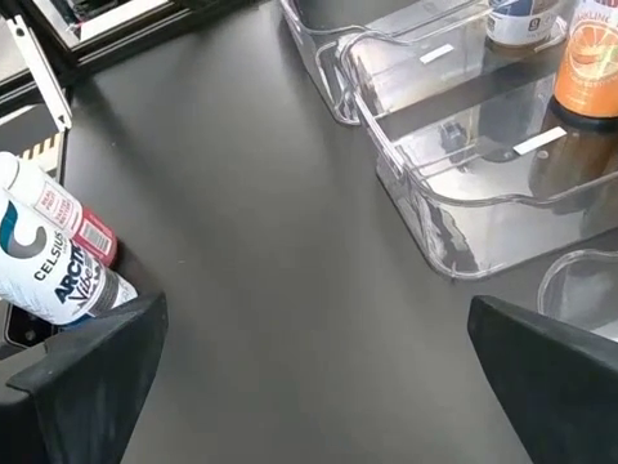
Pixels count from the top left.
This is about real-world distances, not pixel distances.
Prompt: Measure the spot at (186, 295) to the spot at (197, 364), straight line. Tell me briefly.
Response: Straight line: 6.1 cm.

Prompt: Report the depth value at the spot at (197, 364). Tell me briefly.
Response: Around 31.3 cm.

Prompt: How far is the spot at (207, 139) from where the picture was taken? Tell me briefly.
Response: Looks like 45.3 cm.

